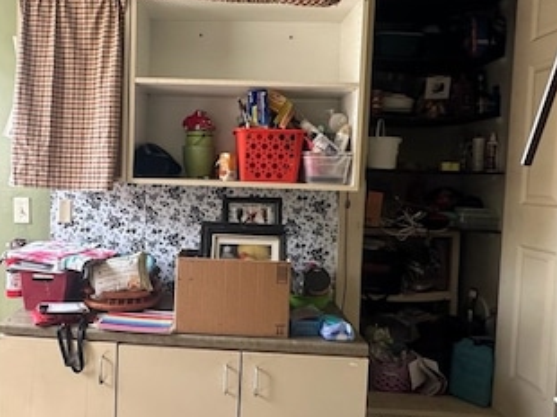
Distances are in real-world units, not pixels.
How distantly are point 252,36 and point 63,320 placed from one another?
1352 millimetres

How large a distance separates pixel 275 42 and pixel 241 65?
17cm

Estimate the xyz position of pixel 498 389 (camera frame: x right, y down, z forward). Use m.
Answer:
(0.93, 0.79, 2.29)

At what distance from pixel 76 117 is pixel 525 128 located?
183cm

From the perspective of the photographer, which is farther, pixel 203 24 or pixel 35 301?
pixel 203 24

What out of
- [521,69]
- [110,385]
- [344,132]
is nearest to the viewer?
[110,385]

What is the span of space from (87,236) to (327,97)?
1.20 m

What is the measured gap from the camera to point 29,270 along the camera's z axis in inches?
64.1

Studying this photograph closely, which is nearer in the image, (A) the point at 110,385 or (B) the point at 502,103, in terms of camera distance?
(A) the point at 110,385

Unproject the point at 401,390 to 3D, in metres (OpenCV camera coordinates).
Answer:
(0.56, 0.87, 2.43)

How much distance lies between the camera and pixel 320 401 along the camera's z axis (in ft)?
5.35

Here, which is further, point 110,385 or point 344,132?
point 344,132

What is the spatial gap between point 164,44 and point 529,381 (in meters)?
2.03

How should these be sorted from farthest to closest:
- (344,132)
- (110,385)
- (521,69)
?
(521,69) > (344,132) > (110,385)

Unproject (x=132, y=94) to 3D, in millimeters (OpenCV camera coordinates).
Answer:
(-567, -437, 1708)

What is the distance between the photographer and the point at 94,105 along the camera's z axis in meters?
1.71

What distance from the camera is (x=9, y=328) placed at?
151cm

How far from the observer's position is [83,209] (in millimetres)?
1966

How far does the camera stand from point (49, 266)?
1.65m

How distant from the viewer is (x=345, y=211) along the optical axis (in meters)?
2.07

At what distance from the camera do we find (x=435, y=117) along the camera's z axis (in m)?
2.60

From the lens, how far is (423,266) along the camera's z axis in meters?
2.76

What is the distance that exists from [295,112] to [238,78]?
283mm
